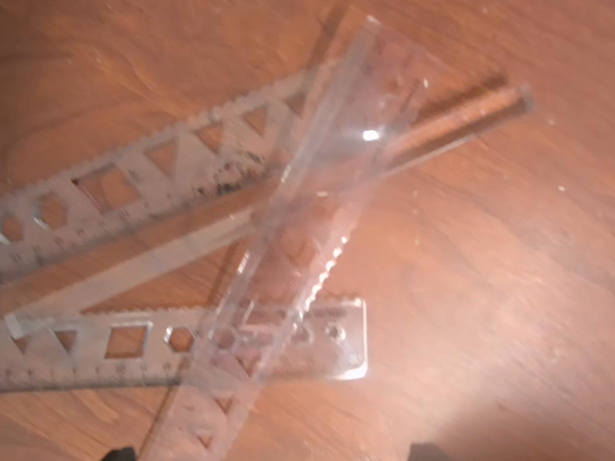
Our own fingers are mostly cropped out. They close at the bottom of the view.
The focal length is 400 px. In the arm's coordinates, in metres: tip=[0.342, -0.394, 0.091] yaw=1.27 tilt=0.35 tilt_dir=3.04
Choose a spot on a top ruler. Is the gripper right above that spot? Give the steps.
Top ruler: at (215, 152)
Where the gripper would land: (290, 331)
Offset right in the image ≈ -0.029 m
Offset up in the image ≈ 0.070 m
Image right, in the arm's axes = (cos(yaw), sin(yaw)) = (cos(1.27), sin(1.27)) = (0.296, 0.955)
Image up, in the arm's axes = (-sin(yaw), cos(yaw)) = (-0.955, 0.296)
Move = offset right × image right + offset up × image up = -0.029 × (0.296, 0.955) + 0.070 × (-0.955, 0.296) = (-0.075, -0.007) m
New position = tip + move = (0.342, -0.394) + (-0.075, -0.007) = (0.267, -0.401) m
Distance to move = √((-0.075)² + (-0.007)²) = 0.075 m
Lined up (within 0.02 m)? 0.075 ≥ 0.02, so no
